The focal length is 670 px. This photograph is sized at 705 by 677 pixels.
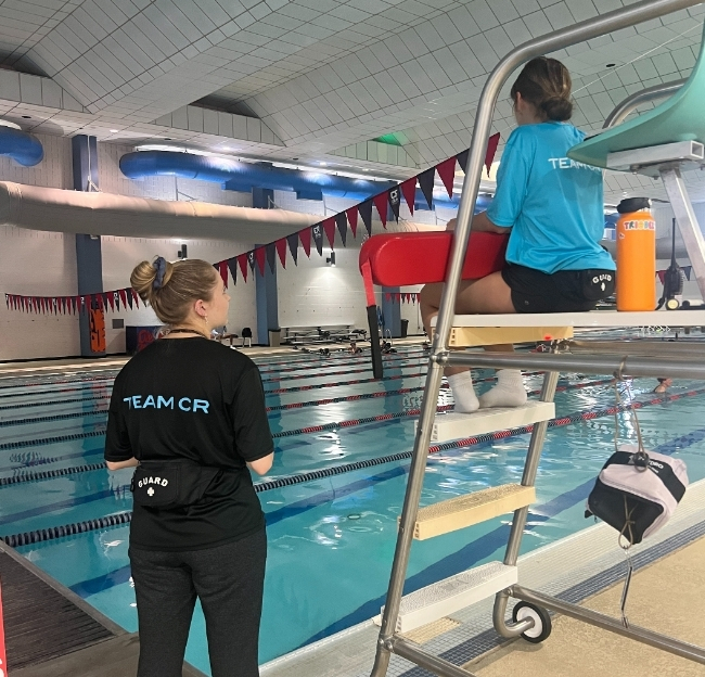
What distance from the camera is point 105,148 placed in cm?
1555

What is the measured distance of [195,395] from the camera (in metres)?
1.49

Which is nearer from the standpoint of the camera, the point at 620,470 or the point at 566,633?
the point at 620,470

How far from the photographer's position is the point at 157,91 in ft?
36.8

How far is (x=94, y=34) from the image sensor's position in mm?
10164

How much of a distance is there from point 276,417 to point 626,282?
605 centimetres

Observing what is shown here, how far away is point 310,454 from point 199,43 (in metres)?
6.75

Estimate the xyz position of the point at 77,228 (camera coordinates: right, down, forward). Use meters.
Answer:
(-5.41, -2.16, 13.25)

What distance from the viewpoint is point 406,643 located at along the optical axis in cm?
173

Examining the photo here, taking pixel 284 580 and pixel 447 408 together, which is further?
pixel 447 408

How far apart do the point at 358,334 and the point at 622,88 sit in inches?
397

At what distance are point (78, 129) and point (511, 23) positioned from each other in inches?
361

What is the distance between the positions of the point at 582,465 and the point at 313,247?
16.0m

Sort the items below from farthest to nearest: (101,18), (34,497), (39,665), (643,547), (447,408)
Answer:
(101,18) → (447,408) → (34,497) → (643,547) → (39,665)

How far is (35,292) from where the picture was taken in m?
14.9

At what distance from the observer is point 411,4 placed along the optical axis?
959 centimetres

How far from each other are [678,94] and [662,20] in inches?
372

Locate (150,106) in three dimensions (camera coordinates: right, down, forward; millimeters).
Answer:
(-3616, -4139, 12047)

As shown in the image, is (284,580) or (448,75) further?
(448,75)

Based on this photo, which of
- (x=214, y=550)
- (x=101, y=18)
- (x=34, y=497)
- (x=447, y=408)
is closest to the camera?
(x=214, y=550)

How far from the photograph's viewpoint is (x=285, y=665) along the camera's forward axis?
6.81 ft

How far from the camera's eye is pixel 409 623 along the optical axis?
1.69m

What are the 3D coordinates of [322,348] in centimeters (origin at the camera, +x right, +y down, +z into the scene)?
(-68, 23, 1534)
